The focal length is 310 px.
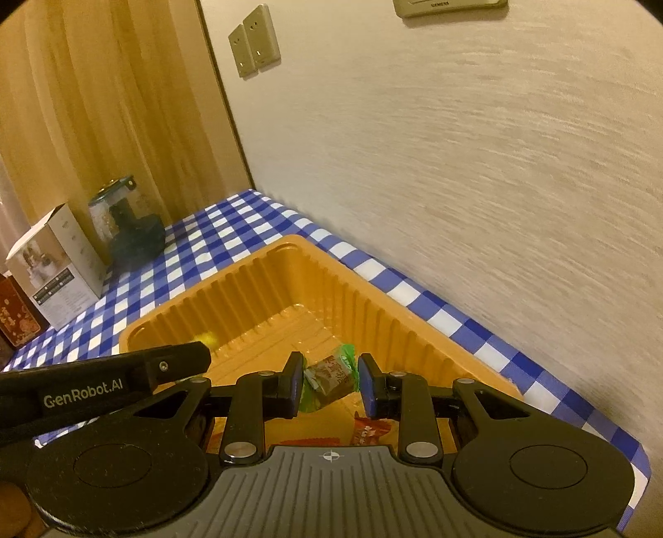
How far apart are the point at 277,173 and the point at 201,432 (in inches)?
20.68

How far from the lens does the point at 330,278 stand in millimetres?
264

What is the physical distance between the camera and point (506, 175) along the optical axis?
168mm

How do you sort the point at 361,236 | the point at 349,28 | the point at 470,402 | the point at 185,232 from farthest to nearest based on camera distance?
1. the point at 185,232
2. the point at 361,236
3. the point at 349,28
4. the point at 470,402

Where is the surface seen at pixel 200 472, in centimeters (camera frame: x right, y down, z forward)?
(-2.4, 3.5, 4.7)

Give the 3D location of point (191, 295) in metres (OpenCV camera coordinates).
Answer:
(-0.136, 0.009, 0.286)

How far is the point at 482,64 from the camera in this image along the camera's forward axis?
0.134m

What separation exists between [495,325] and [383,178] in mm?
173

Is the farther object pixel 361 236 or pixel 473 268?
pixel 361 236

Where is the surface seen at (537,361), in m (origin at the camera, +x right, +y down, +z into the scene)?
(0.172, 0.063, 0.209)

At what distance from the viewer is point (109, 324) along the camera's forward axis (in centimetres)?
40.2

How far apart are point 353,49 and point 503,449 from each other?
0.960 ft

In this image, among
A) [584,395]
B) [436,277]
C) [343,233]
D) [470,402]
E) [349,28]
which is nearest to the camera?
[470,402]

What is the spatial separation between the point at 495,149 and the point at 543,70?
0.067 metres

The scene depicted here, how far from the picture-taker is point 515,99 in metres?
0.131

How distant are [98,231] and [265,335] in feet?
1.346

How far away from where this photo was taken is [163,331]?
0.278 meters

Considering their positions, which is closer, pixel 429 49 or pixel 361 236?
pixel 429 49

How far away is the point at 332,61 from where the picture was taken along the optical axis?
243mm

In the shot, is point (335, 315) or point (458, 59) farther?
point (335, 315)

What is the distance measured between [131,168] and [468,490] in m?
0.705

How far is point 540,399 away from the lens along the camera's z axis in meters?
0.185

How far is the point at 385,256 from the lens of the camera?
35.4 centimetres
